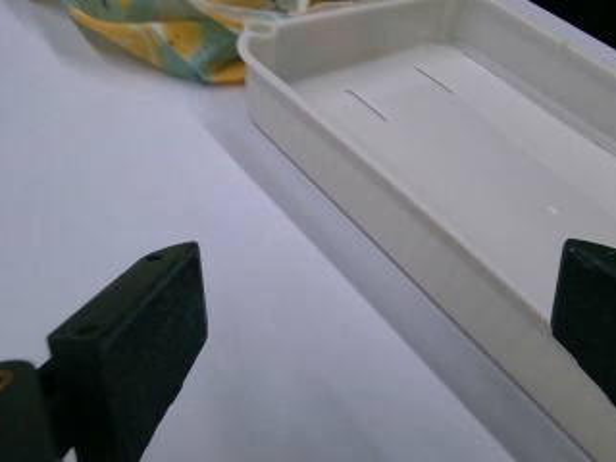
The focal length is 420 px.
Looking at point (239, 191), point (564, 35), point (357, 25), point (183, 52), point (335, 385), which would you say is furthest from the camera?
point (564, 35)

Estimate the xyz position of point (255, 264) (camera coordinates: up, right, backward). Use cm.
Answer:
(-1.4, -2.1, -17.3)

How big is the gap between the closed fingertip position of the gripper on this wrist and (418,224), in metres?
0.05

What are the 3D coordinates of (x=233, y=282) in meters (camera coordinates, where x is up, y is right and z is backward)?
(-0.020, -0.029, -0.167)

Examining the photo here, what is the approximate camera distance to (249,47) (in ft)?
0.68

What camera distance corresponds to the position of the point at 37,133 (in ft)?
0.66

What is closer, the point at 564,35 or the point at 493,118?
the point at 493,118

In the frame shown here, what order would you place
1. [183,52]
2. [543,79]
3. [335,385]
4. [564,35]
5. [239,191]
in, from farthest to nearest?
[564,35]
[543,79]
[183,52]
[239,191]
[335,385]

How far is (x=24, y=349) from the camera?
5.62 inches

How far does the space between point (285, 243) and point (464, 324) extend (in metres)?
0.08

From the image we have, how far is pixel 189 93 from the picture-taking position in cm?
23.6

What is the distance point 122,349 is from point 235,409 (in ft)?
0.28

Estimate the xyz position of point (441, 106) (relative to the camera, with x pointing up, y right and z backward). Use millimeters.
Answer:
(79, 86, -261)

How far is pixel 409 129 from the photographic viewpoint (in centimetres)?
24.1

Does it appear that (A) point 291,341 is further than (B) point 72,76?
No

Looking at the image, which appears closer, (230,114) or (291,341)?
(291,341)

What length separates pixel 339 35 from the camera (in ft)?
0.82

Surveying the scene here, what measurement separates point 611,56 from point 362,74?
267 millimetres

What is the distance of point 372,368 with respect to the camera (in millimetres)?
152

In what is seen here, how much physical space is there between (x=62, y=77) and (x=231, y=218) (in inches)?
5.04

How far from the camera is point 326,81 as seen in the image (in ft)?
0.85

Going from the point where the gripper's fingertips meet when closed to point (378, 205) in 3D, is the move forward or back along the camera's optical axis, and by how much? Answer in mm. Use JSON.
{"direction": "forward", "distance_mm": 58}

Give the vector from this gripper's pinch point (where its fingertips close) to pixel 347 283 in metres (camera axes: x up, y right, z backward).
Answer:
(-0.016, -0.002, -0.062)

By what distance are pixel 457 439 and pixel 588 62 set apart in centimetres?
25.2

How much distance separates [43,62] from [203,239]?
0.15 metres

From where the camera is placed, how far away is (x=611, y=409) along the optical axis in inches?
4.35

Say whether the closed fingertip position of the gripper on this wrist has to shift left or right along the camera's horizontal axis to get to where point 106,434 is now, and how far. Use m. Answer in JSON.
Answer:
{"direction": "left", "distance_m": 0.047}
